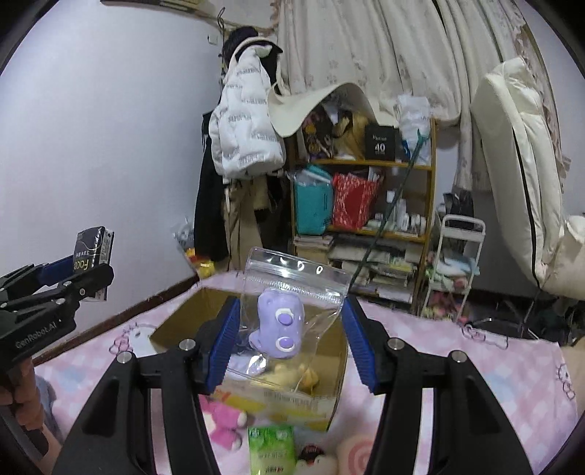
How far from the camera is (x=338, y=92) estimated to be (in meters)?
0.89

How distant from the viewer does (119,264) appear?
0.94m

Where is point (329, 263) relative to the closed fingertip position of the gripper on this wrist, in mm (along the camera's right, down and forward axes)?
(195, 70, 1025)

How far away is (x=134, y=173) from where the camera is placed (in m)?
0.93

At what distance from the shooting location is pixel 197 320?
0.34 m

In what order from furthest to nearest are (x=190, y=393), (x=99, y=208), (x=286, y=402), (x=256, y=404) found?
(x=99, y=208)
(x=256, y=404)
(x=286, y=402)
(x=190, y=393)

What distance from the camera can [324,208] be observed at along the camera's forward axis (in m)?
1.05

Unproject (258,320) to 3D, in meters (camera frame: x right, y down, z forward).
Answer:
(-0.018, 0.043, 0.118)

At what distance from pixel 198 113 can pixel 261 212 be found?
765 millimetres

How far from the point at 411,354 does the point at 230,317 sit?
7.9 cm

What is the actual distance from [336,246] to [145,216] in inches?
40.76

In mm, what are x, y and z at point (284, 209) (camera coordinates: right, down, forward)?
(-43, -192, 1305)

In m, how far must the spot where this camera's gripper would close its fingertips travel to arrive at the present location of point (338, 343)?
0.23

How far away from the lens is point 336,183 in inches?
40.06

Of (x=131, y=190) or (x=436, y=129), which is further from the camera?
(x=131, y=190)

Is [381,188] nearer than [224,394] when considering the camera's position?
No

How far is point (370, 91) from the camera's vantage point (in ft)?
3.39

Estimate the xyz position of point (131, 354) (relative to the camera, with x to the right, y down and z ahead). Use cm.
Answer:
(-6.0, 4.2, 6.1)

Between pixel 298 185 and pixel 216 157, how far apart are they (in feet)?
1.33

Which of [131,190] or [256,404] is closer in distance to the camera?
[256,404]

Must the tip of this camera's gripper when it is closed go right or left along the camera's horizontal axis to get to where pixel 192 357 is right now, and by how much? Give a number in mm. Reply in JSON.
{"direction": "left", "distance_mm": 37}

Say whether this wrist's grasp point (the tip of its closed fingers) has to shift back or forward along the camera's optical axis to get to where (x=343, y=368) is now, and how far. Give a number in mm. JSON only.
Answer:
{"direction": "forward", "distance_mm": 82}

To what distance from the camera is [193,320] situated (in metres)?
0.33

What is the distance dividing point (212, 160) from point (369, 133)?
30.19 inches

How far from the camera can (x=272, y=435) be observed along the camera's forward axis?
0.634ft

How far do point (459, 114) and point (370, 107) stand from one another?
0.46 m

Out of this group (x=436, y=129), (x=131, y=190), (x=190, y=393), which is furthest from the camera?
(x=131, y=190)
